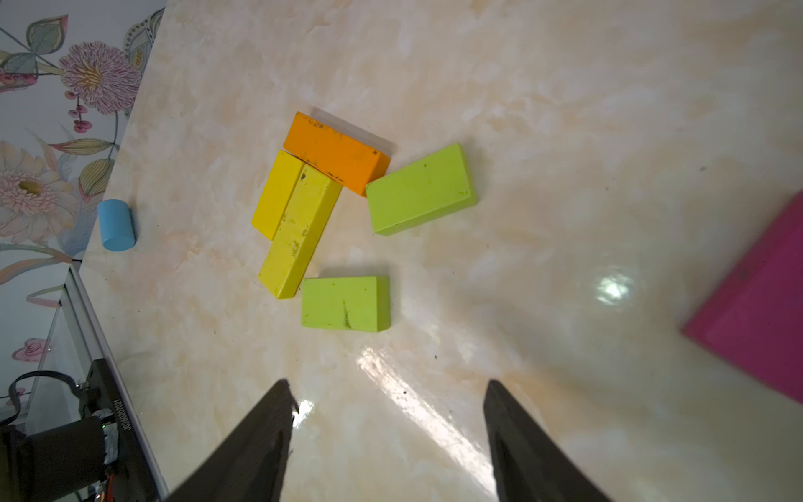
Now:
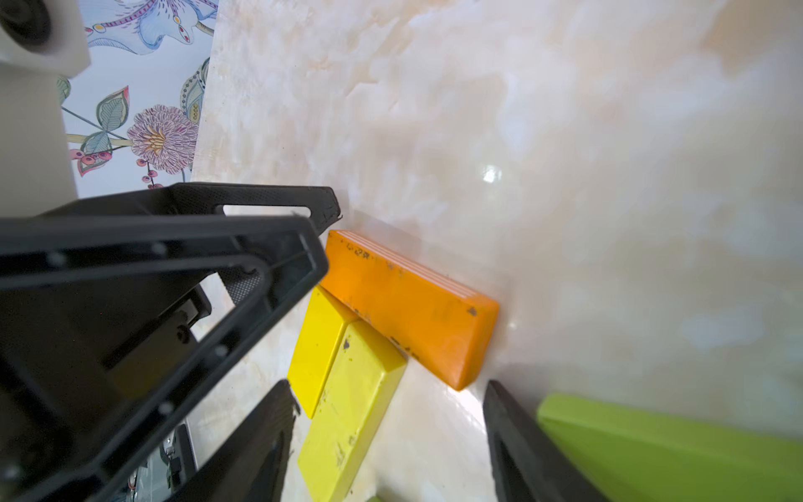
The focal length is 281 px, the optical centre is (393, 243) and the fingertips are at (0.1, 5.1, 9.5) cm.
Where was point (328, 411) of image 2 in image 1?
[286, 225]
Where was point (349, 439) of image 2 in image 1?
[303, 232]
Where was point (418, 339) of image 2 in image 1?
[344, 171]
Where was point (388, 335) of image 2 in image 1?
[327, 172]
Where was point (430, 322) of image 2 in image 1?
[351, 161]
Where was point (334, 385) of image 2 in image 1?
[293, 206]
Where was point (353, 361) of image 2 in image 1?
[308, 184]
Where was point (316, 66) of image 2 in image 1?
[283, 15]
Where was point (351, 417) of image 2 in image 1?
[305, 217]
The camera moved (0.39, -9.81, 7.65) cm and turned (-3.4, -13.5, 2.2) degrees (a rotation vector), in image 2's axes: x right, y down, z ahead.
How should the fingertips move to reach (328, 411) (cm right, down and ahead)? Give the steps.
Match in image 1: (286, 225)
Lens distortion: small
With the camera's turn undone = (286, 225) rotated by (3.4, 13.5, -2.2) degrees = (356, 212)
Shift in y = 212 - 411 = -199 px
Pixels from centre = 212 - 243 = -31 px
Depth = (focal length * move down - pixels from centre * move ahead) / shift = (281 * (-9.81) - (-31) * 7.65) / (-199) = (-2756.61 - (-237.15)) / (-199) = -2519.46 / (-199) = 12.7 cm
Right of the camera ~ -3.0 cm
Down from the camera ~ 7.1 cm
Offset = (right, down, depth) - fingertips = (-3.0, 7.1, 12.7) - (0.1, 5.1, 9.5) = (-3.1, 2.0, 3.2) cm
Between the fingers? no
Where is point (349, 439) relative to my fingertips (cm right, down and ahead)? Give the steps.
Match in image 1: (303, 232)
Lens distortion: small
With the camera's turn undone = (303, 232) rotated by (3.4, 13.5, -2.2) degrees = (371, 218)
Shift in y = 218 - 439 = -221 px
Pixels from centre = 218 - 243 = -25 px
Depth = (focal length * move down - pixels from centre * move ahead) / shift = (281 * (-9.81) - (-25) * 7.65) / (-221) = (-2756.61 - (-191.25)) / (-221) = -2565.36 / (-221) = 11.6 cm
Right of the camera ~ -1.8 cm
Down from the camera ~ 7.5 cm
Offset = (right, down, depth) - fingertips = (-1.8, 7.5, 11.6) - (0.1, 5.1, 9.5) = (-1.9, 2.4, 2.1) cm
Between the fingers? no
